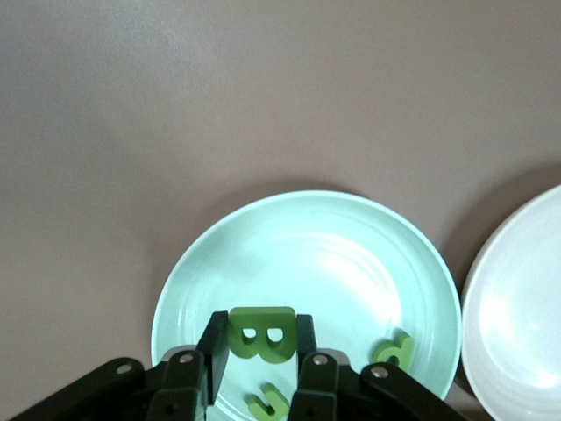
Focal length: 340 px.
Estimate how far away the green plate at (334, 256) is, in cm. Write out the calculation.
Real span ≈ 17.9 cm
Edges: (173, 269), (458, 303)
Span in the image = √((458 - 173)² + (303 - 269)²) = 287 px
Depth = focal length · real span / span in the image = 340 · 17.9 / 287 = 21.2 cm
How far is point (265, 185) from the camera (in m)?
0.226
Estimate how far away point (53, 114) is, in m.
0.209
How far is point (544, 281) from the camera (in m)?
0.245
